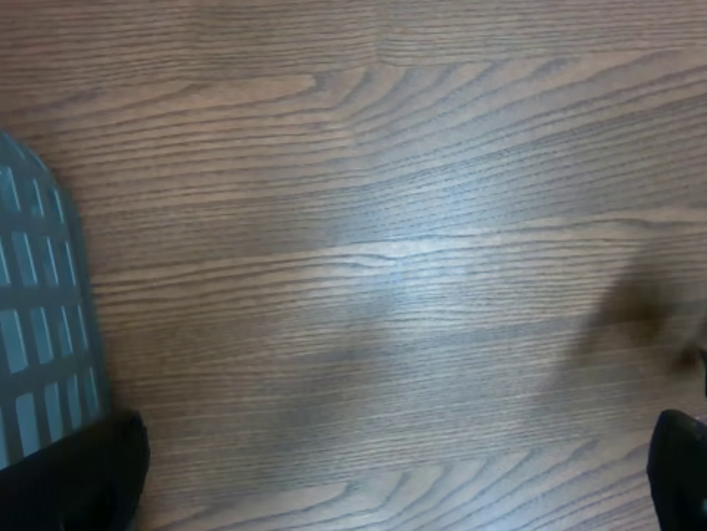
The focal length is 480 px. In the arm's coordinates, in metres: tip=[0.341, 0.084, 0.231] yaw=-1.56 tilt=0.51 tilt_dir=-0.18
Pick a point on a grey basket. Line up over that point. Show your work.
Grey basket: pixel (11, 359)
Where the gripper would land: (350, 331)
Gap right in the picture ≈ -0.146 m
Gap up in the picture ≈ -0.002 m
Picture right, in the arm's axes = (cos(yaw), sin(yaw)) = (cos(-1.56), sin(-1.56)) = (0.011, -1.000)
Picture up, in the arm's axes = (-sin(yaw), cos(yaw)) = (1.000, 0.011)
Move = gap right × picture right + gap up × picture up = -0.146 × (0.011, -1.000) + (-0.002) × (1.000, 0.011) = (-0.004, 0.146) m
Goal = tip + move = (0.341, 0.084) + (-0.004, 0.146) = (0.337, 0.230) m
Length of the move = √((-0.004)² + 0.146²) = 0.146 m
Lined up before the move (within 0.02 m)? 0.146 ≥ 0.02, so no
